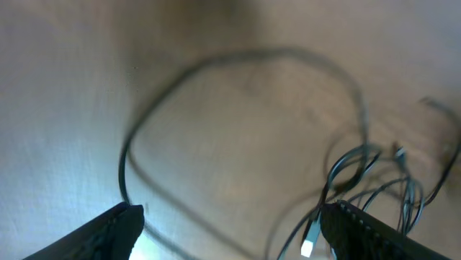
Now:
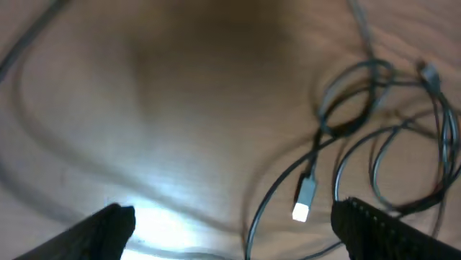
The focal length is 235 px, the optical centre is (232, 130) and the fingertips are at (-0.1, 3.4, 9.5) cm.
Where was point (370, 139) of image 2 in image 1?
[356, 198]
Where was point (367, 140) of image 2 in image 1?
[355, 199]
